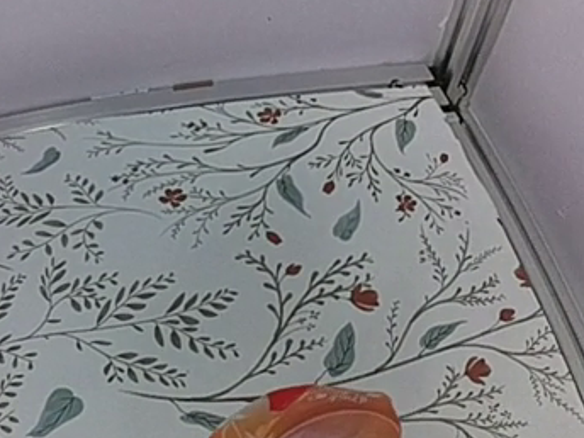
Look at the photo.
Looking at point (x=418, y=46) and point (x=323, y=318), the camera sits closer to point (x=323, y=318).
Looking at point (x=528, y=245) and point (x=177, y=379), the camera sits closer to point (x=177, y=379).
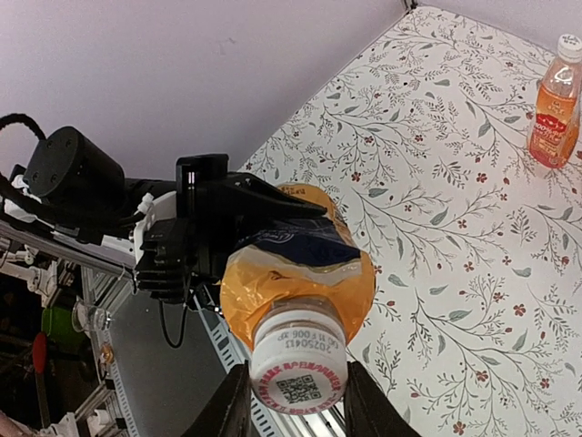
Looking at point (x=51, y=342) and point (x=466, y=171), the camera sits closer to point (x=466, y=171).
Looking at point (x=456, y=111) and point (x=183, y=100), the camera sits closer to point (x=456, y=111).
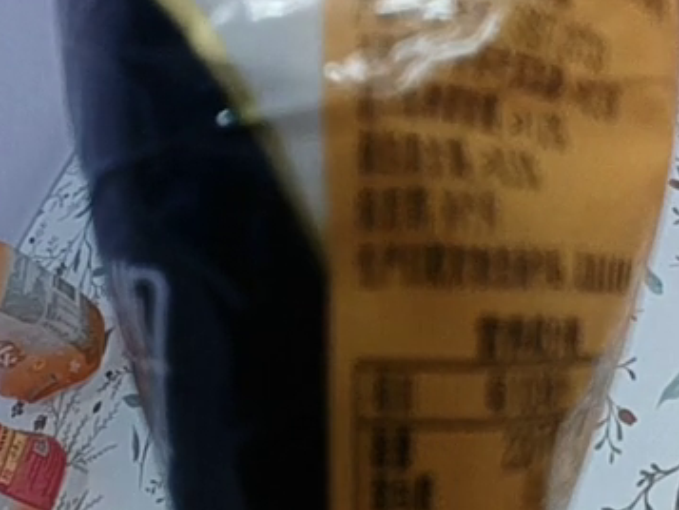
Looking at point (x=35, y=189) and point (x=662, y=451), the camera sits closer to point (x=662, y=451).
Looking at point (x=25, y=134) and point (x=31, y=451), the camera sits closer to point (x=31, y=451).
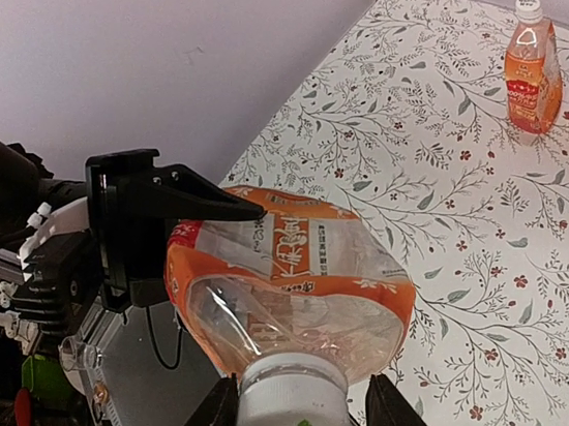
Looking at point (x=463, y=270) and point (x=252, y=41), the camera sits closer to point (x=463, y=270).
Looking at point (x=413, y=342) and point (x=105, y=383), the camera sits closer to point (x=413, y=342).
